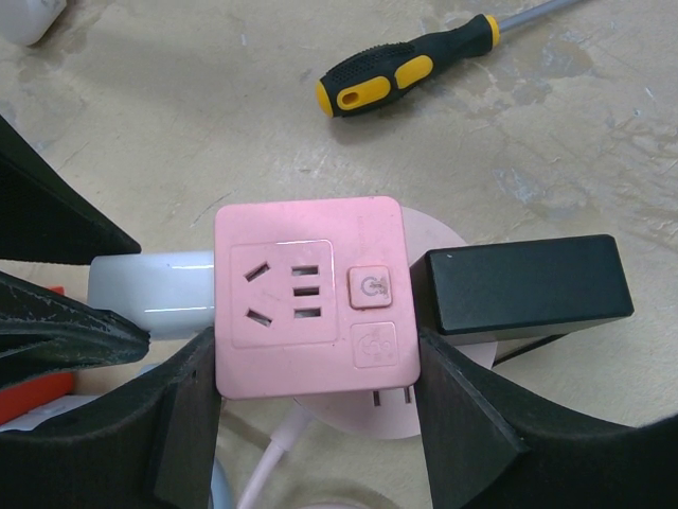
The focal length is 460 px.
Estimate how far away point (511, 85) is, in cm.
24.9
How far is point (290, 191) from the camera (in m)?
0.260
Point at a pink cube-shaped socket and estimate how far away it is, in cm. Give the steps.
Location: (317, 334)
Endpoints: (215, 303), (411, 291)
Span in pixels = sqrt((411 - 215)^2 + (303 - 291)^2) = 196 px
True span ≈ 5.8 cm
Distance from the camera = focal length * true span / span in pixels = 460 * 5.8 / 196 = 13.6 cm
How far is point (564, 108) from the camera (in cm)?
24.0
